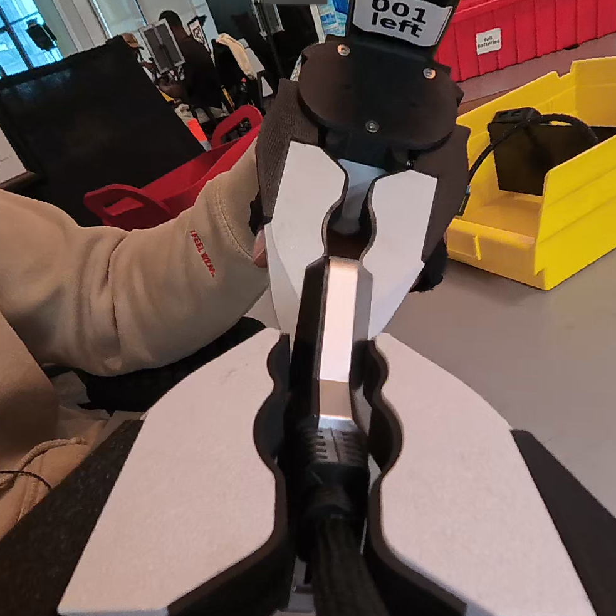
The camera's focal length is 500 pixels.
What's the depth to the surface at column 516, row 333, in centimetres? 38.0 cm
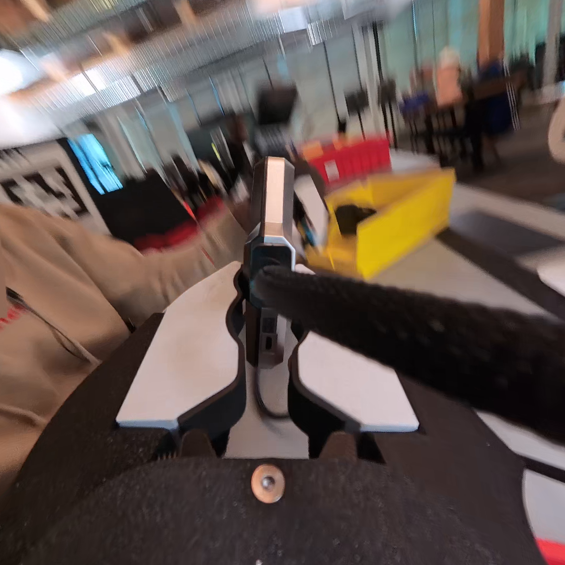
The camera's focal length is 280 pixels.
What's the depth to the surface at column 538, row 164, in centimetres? 282.7 cm
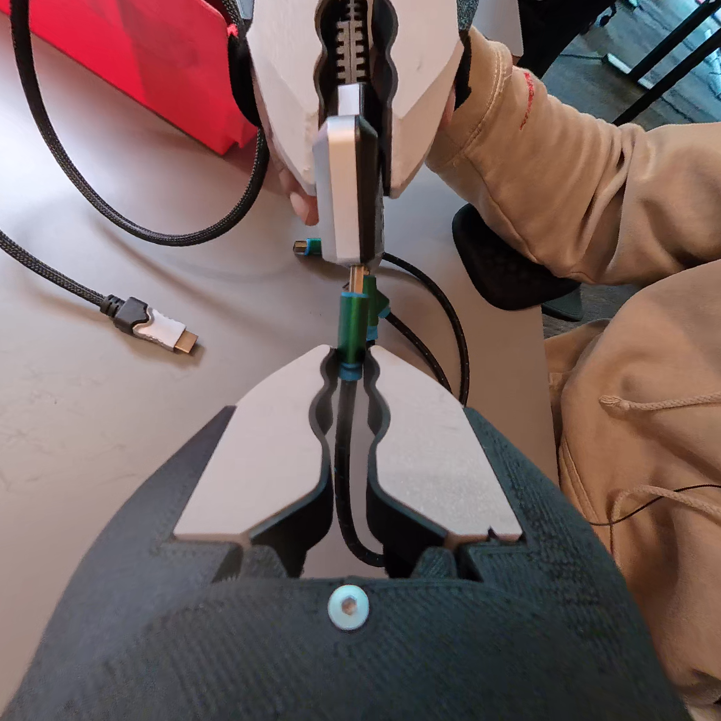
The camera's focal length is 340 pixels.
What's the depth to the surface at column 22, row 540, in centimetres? 17.0 cm
